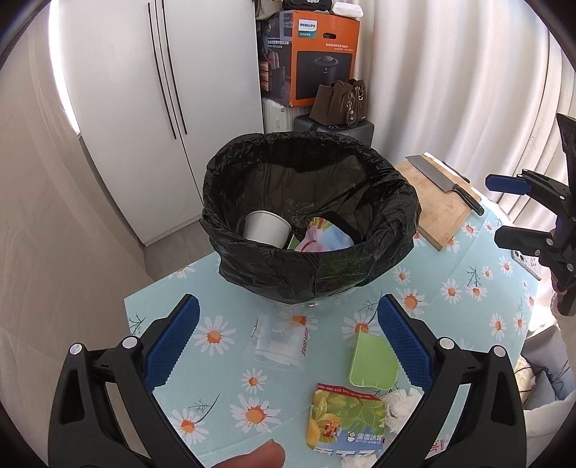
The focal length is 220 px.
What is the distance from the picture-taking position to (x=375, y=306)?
327 millimetres

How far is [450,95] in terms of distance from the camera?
62.3 centimetres

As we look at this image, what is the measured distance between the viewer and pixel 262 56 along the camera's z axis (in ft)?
3.04

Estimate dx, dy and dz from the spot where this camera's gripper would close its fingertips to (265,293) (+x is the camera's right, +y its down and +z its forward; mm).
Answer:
(-21, 23, 77)

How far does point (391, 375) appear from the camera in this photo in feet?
0.76

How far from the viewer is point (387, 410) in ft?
0.66

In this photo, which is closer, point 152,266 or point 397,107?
point 397,107

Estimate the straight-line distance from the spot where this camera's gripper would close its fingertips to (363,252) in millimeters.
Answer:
81

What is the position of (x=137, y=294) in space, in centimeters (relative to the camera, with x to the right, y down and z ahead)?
(-28.2, 11.4, 33.8)

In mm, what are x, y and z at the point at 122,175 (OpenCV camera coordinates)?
(-879, -315, 914)

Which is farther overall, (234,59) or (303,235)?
(234,59)

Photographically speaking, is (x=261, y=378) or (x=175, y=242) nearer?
(x=261, y=378)

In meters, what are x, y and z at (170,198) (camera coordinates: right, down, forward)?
(-0.711, -0.218, 1.203)

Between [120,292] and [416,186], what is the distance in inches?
40.77

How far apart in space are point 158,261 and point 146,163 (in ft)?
2.02

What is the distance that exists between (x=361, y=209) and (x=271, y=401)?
31.4 cm

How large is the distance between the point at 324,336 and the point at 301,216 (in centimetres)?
21.7

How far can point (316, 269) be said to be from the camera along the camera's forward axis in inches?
7.11

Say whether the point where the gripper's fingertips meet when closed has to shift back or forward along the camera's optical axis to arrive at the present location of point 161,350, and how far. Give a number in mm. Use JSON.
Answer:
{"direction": "back", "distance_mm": 62}

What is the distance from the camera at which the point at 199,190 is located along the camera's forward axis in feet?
4.28

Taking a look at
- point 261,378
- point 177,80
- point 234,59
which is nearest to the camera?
point 261,378

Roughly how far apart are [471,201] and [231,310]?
0.64 m

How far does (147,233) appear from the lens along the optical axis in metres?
1.25

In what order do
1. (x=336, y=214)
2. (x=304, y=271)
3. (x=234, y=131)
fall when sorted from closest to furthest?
1. (x=304, y=271)
2. (x=336, y=214)
3. (x=234, y=131)

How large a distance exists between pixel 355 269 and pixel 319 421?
200 mm

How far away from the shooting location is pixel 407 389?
0.763 ft

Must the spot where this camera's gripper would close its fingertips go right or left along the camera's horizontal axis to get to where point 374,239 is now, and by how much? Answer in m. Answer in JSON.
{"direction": "right", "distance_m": 0.074}
